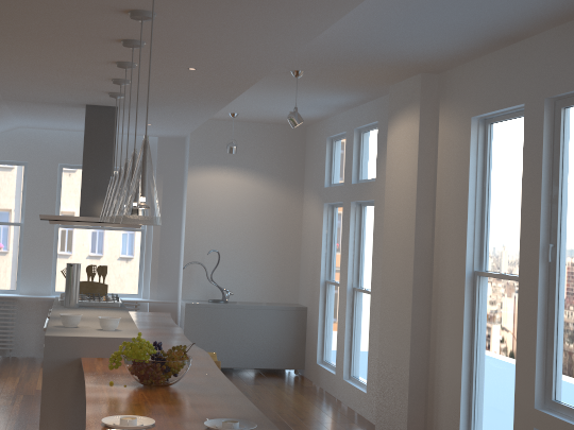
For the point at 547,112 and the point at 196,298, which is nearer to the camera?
the point at 547,112

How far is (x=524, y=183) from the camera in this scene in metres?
5.36

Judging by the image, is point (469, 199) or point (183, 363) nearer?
point (183, 363)

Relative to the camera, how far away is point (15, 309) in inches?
404

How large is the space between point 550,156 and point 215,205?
18.4ft

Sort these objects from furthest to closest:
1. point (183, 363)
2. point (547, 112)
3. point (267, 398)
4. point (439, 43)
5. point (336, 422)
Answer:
point (267, 398), point (336, 422), point (439, 43), point (547, 112), point (183, 363)

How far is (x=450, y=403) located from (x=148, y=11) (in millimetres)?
3386

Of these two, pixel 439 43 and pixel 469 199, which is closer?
pixel 439 43

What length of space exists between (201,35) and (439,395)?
3058 millimetres

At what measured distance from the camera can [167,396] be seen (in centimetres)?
462

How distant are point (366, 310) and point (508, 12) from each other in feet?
13.3

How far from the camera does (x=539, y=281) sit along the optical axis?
5.15 meters

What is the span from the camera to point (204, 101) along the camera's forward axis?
7397 mm

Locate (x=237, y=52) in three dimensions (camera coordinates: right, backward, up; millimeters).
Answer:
(-278, -5254, 913)

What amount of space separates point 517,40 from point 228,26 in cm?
186

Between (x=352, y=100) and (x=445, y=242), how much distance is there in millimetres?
2218

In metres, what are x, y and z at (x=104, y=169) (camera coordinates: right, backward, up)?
(-1.55, -7.97, 0.39)

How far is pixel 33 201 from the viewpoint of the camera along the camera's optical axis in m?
10.4

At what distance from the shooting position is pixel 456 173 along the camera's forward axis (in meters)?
6.32

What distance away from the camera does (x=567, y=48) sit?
4951mm

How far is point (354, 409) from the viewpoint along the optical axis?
27.2ft

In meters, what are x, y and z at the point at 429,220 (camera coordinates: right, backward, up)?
(1.01, -6.71, -0.04)

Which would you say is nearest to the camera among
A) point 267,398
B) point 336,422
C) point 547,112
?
point 547,112
